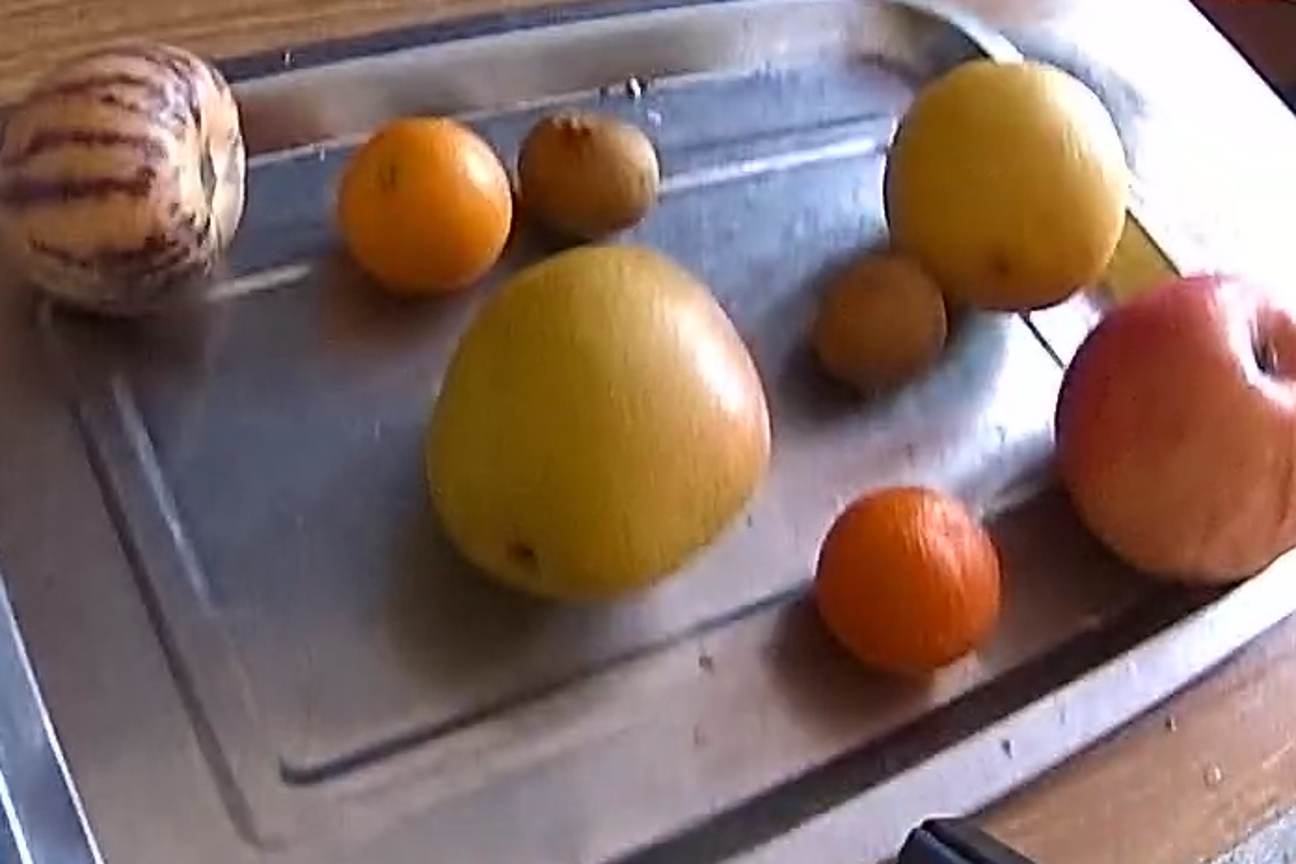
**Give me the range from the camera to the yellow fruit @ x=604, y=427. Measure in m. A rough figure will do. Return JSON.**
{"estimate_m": 0.21}

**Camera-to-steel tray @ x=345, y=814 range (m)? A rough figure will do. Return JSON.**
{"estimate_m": 0.22}

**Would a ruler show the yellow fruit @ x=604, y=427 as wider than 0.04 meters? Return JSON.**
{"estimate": true}

